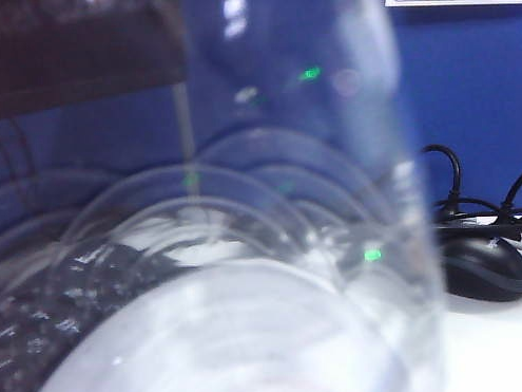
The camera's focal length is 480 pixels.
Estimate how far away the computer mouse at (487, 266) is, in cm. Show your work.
Real size ≈ 4.2 cm
Endpoints: (487, 238), (487, 300)
Size in pixels = 300 - 238 = 62 px
Depth = focal length × real size / size in pixels = 480 × 4.2 / 62 = 32.5 cm
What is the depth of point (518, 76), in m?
0.46
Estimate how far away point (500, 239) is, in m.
0.33
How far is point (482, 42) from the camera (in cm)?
47.2
